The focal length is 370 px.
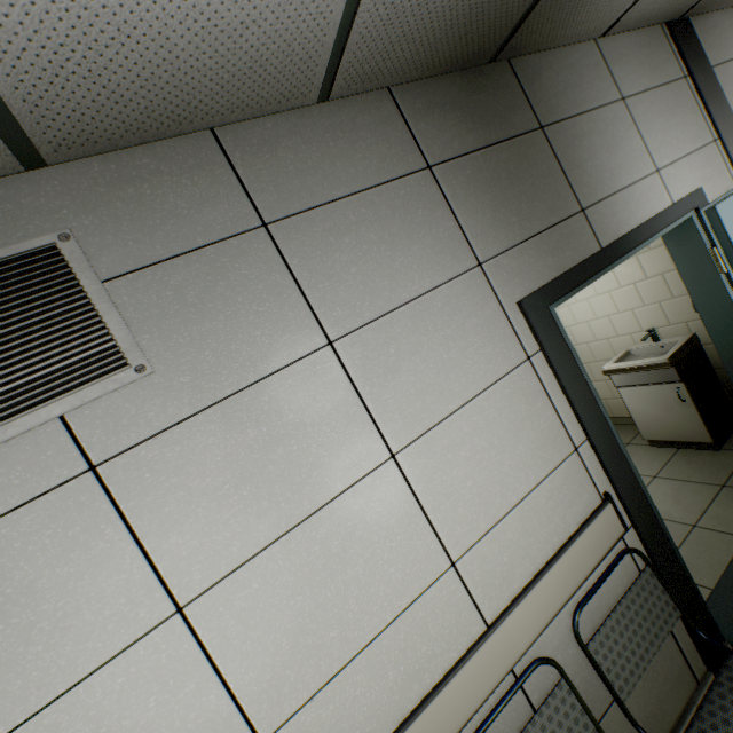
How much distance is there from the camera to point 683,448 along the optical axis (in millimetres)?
3510

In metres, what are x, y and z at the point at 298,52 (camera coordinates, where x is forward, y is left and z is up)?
(1.18, 0.22, 1.01)

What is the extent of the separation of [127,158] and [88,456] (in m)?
0.95

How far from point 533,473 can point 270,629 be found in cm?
119

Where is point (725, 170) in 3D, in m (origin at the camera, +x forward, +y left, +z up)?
(2.60, -2.55, 1.39)

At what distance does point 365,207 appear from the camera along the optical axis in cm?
150

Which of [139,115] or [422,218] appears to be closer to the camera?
[139,115]

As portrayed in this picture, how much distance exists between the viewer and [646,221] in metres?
2.14

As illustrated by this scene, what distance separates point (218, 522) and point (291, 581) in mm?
311

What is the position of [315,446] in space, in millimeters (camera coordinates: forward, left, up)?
(1290, 179, -280)

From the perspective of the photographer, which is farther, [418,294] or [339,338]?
[418,294]

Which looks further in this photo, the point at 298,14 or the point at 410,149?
the point at 410,149

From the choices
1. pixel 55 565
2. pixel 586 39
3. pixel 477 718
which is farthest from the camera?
pixel 586 39

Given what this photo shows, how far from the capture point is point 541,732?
1.37 meters

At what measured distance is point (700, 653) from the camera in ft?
6.00

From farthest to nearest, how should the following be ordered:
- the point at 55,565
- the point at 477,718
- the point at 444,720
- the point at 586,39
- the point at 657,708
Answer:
1. the point at 586,39
2. the point at 657,708
3. the point at 477,718
4. the point at 444,720
5. the point at 55,565

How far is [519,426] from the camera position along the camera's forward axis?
5.34 ft

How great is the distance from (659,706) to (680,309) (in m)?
3.08

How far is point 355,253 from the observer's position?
1.45 m

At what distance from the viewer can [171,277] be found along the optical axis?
47.1 inches

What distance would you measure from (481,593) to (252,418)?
3.70ft

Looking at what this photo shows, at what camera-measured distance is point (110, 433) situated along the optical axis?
108 centimetres

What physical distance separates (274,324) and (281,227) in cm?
37
